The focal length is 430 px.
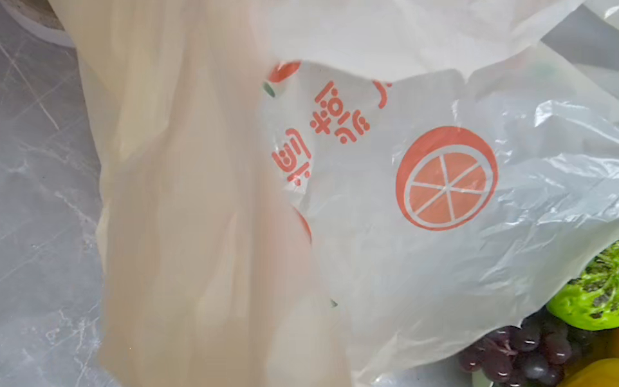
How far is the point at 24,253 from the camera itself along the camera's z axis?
0.833 ft

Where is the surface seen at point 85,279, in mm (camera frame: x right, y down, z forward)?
(-141, 52, 265)

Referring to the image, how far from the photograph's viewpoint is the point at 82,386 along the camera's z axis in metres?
0.259

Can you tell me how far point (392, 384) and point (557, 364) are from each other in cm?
12.0

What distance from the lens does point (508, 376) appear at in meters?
0.276

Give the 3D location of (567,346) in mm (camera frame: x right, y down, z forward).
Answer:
(173, 97, 288)

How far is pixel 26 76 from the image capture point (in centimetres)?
26.1

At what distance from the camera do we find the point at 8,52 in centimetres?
25.9

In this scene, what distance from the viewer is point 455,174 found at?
0.667 feet

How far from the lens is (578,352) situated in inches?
12.16

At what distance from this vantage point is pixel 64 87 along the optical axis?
0.880ft

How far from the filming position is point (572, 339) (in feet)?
1.025

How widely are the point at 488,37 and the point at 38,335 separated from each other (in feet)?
0.911

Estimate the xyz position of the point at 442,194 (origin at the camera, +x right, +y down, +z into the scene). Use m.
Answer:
(0.062, 0.002, 0.207)
